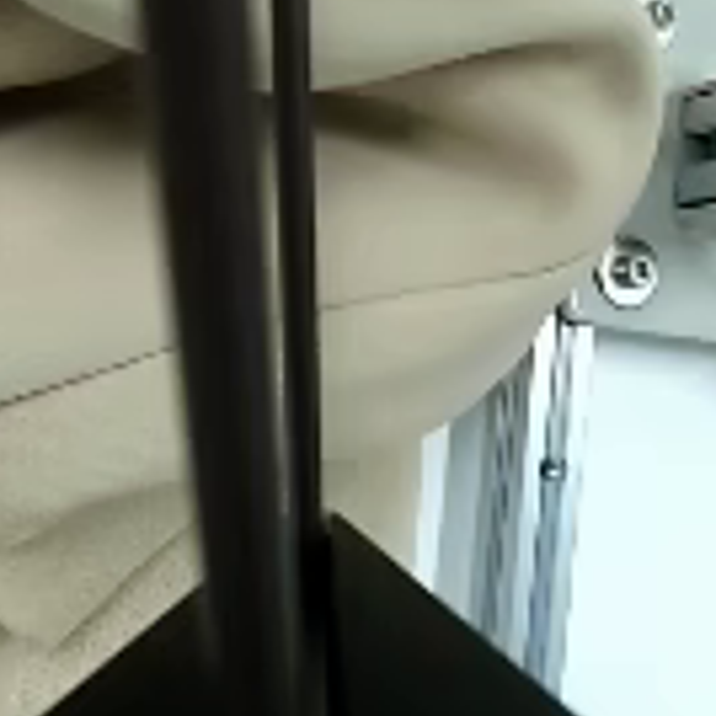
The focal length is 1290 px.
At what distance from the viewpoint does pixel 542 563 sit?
0.354 m

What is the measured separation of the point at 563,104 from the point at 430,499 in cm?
13.7

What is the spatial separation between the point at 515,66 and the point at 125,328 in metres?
0.082

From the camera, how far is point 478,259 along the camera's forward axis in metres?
0.233

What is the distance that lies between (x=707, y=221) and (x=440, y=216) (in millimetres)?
154

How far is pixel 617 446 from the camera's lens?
0.369 meters

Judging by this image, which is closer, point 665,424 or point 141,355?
point 141,355

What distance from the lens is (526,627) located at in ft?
1.156

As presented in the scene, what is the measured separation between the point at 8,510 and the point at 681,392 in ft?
0.709

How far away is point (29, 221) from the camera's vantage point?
0.708 feet

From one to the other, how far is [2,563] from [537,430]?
157 millimetres

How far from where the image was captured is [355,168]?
0.740 ft

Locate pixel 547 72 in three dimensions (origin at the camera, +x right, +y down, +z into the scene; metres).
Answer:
(0.033, -0.050, 0.230)

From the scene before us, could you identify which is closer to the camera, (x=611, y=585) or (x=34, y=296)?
(x=34, y=296)

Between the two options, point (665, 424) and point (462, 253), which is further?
point (665, 424)

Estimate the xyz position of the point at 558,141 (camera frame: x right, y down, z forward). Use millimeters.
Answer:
(36, -39, 233)

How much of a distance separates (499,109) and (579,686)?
19.6 centimetres

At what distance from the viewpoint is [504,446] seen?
1.150 feet

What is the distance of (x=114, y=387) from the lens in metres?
0.228

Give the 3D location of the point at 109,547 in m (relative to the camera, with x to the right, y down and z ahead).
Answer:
(-0.053, 0.040, 0.271)

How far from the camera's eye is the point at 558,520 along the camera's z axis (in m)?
0.357
